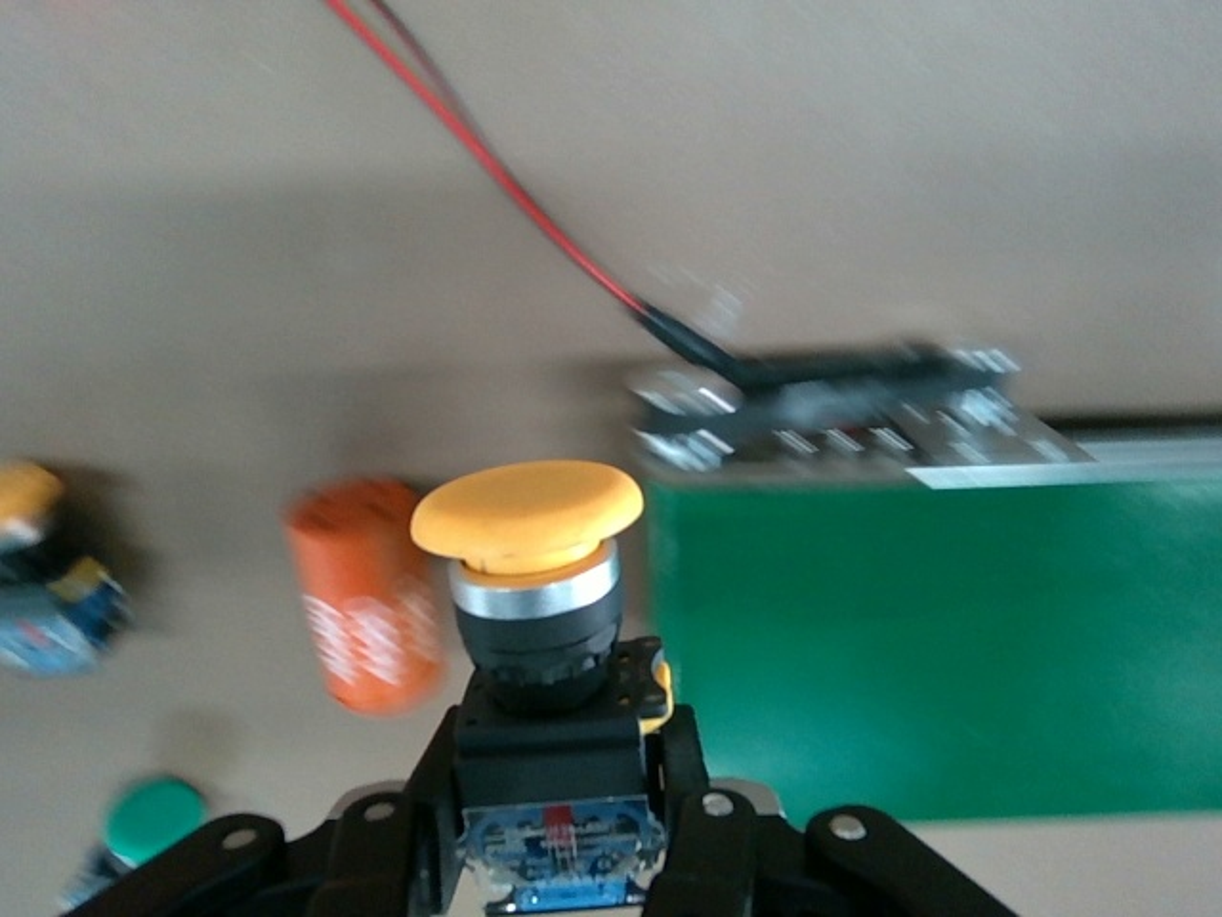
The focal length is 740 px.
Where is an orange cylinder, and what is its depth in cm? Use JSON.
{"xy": [365, 597], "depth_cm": 26.1}
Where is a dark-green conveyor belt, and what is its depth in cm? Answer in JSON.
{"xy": [936, 652], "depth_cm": 24.4}
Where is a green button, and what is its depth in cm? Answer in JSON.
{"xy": [153, 818], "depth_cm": 33.3}
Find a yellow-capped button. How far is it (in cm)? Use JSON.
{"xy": [527, 520], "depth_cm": 11.8}
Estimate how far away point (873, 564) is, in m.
0.23
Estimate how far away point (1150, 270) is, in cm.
26.0
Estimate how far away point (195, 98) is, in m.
0.23
